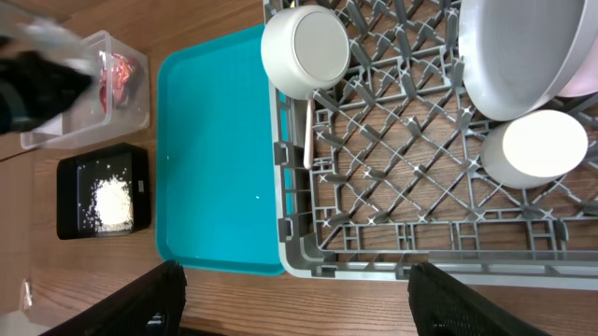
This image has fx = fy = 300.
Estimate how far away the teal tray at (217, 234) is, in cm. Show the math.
Real size ≈ 41.6 cm
Opposite edges: (202, 44), (221, 270)
Size in pixels = √((221 − 202)² + (270 − 44)²) = 227 px
Depth = focal length × real size / size in pixels = 300 × 41.6 / 227 = 55.0 cm
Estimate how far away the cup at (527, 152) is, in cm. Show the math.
Real size ≈ 9.1 cm
Opposite edges: (486, 170), (583, 129)
Size in pixels = √((583 − 486)² + (170 − 129)²) = 105 px
Depth = focal length × real size / size in pixels = 300 × 9.1 / 105 = 26.0 cm
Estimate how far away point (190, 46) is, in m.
0.604
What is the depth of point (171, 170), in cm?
59.9
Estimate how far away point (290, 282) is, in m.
0.467
